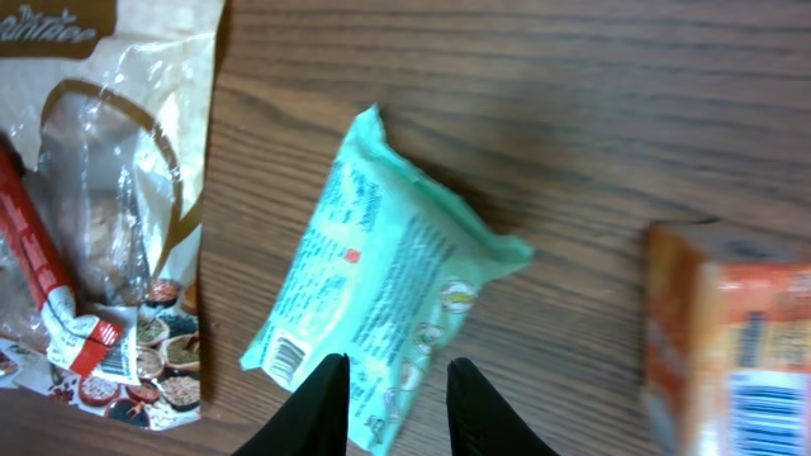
forward TCP travel left to the teal pack (cm)	5
the packet located at [108, 61] sideways distance from gripper (cm; positive means right)	-12
Cam view up-or-down from the gripper axis for the packet located at [108, 61]	up
